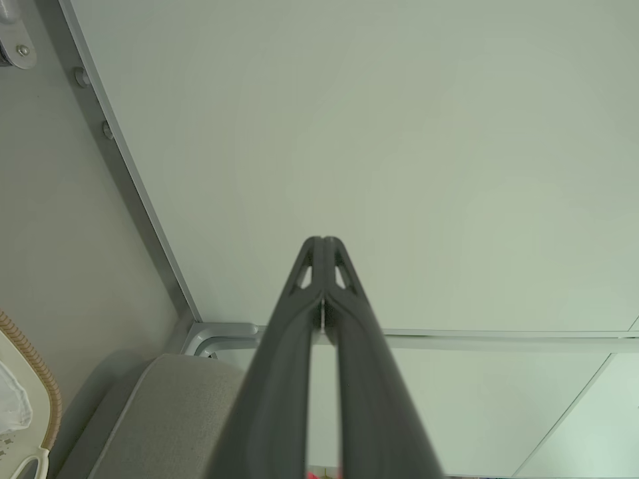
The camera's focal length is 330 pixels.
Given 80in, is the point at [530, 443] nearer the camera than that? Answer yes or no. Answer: Yes.
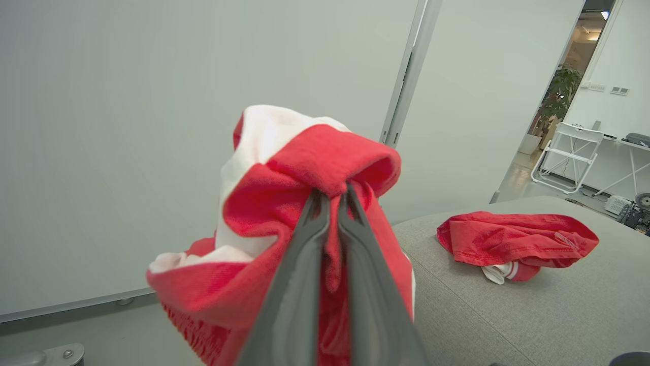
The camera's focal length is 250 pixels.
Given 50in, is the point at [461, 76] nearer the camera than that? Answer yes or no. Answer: Yes.
